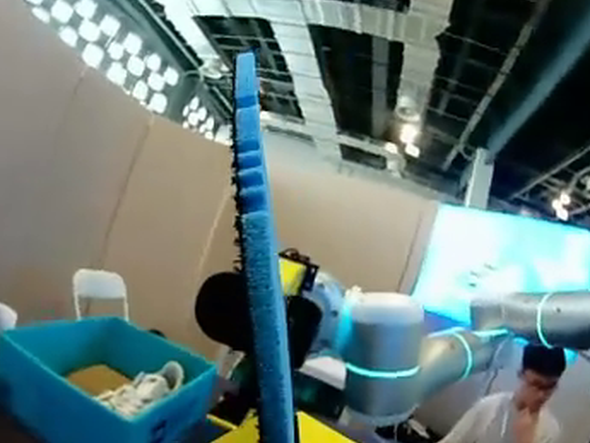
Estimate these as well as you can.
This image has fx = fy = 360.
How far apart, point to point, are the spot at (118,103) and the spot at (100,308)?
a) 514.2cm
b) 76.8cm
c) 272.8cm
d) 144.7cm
d
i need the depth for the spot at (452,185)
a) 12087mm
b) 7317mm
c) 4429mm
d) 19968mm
b
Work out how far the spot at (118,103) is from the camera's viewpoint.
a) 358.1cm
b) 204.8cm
b
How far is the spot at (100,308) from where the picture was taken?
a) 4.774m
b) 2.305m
b
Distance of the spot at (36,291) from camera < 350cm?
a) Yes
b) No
a
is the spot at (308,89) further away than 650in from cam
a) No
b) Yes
a
